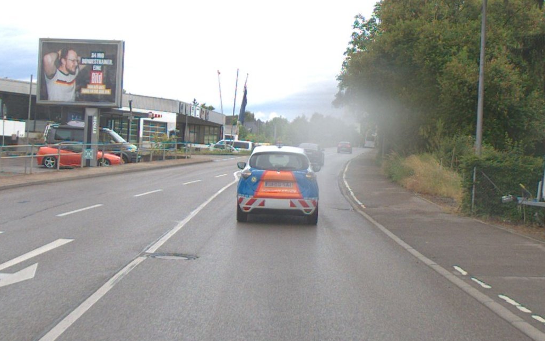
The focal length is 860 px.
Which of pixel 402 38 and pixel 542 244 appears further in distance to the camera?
pixel 402 38

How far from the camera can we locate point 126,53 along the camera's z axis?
38.3m

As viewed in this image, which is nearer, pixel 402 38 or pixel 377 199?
pixel 377 199

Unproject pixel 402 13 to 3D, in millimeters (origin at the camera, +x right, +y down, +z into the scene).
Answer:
(6872, -7928, 44970)

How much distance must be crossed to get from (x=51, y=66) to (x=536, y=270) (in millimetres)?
30579

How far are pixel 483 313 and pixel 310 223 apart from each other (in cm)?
915

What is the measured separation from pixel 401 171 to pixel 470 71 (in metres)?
7.13

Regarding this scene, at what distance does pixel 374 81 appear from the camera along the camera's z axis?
4518 centimetres

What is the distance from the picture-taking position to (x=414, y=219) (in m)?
19.1

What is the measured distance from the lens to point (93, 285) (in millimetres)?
9187

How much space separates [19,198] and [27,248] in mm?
8380

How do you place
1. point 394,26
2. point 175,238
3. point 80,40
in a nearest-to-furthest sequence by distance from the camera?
point 175,238 → point 80,40 → point 394,26

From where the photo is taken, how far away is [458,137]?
34598 millimetres

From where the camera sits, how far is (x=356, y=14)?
72124 millimetres

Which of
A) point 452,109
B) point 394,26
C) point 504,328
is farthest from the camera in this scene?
point 394,26

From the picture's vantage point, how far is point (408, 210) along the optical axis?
855 inches

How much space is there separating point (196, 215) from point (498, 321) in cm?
1110

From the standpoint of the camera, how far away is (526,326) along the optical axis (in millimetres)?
7647

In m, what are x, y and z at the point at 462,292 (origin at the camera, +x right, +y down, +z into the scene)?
(2.06, 1.26, 9.31)

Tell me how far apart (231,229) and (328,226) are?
220cm

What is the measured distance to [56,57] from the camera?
3810cm

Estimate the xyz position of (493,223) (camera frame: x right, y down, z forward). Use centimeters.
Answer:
(466, 106, 1804)
